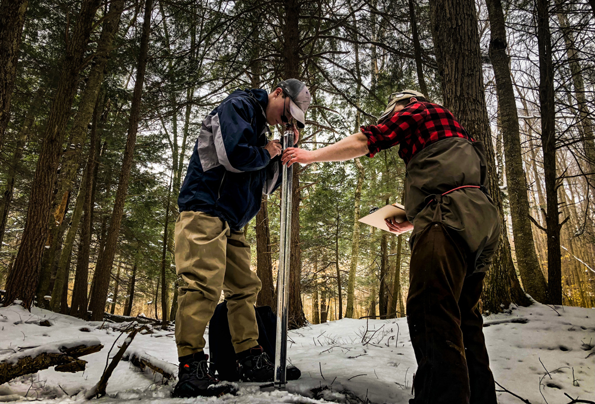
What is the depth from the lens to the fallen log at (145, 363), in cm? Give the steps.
Edges: (123, 354), (177, 376)
Actual size across the view ≈ 39.7 cm
Size in the image = √((177 - 123)² + (376 - 354)²) = 58 px
Focal length ≈ 330 px
Depth = focal length × actual size / size in the image = 330 × 39.7 / 58 = 225.9 cm
